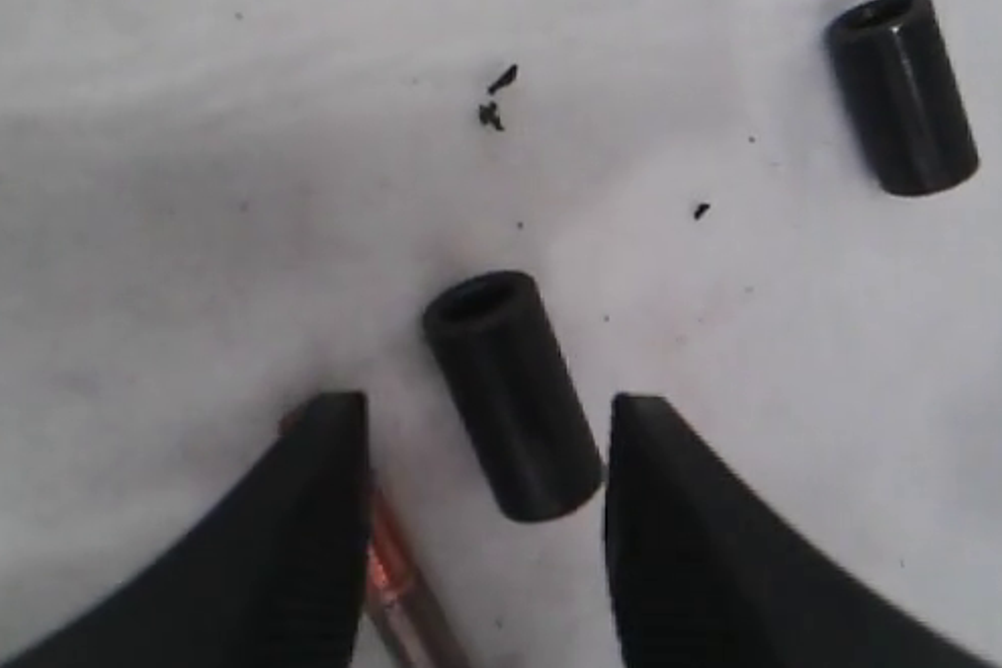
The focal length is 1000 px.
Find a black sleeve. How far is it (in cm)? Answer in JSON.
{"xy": [515, 393], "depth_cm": 13.9}
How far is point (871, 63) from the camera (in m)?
0.175
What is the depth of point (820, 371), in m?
0.190
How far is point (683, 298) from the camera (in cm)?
17.2
